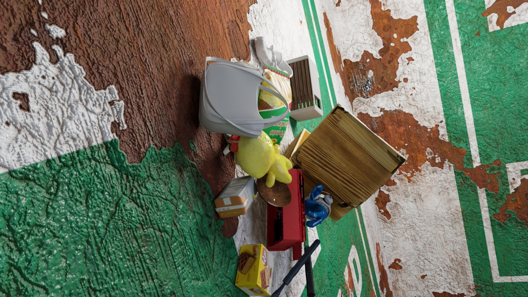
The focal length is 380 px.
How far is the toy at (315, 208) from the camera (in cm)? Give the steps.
Edges: (314, 187), (318, 224)
Physical size across the line of sight: about 11.0 cm
Size in pixels = sqrt((318 - 314)^2 + (224 - 187)^2) = 37 px
Distance from the camera = focal length * physical size / size in pixels = 380 * 11.0 / 37 = 113.0 cm
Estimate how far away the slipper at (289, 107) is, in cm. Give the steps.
Edges: (289, 78), (284, 145)
Physical size across the line of sight: about 23.8 cm
Size in pixels = sqrt((289 - 284)^2 + (145 - 78)^2) = 67 px
Distance from the camera = focal length * physical size / size in pixels = 380 * 23.8 / 67 = 135.0 cm
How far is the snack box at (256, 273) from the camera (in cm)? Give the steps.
Edges: (255, 244), (255, 296)
Physical size across the line of sight: about 13.4 cm
Size in pixels = 296 - 244 = 52 px
Distance from the camera = focal length * physical size / size in pixels = 380 * 13.4 / 52 = 97.9 cm
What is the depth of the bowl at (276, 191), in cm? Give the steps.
Edges: (256, 183), (291, 200)
Physical size across the line of sight: about 10.2 cm
Size in pixels = sqrt((291 - 256)^2 + (200 - 183)^2) = 39 px
Distance from the camera = focal length * physical size / size in pixels = 380 * 10.2 / 39 = 99.4 cm
